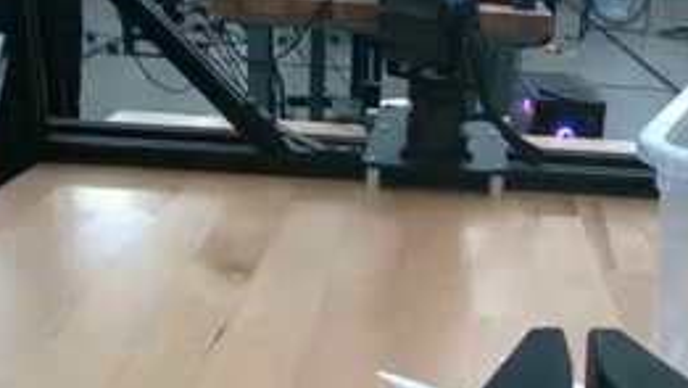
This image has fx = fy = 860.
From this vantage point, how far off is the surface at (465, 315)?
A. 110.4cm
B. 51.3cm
B.
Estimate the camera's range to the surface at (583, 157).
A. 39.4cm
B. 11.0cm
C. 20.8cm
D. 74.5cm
D.
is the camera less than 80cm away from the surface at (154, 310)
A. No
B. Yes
B.
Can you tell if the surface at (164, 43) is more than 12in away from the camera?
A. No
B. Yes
B.
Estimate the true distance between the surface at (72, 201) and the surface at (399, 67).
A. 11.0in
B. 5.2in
A.
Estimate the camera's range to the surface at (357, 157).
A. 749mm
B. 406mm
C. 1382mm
A.
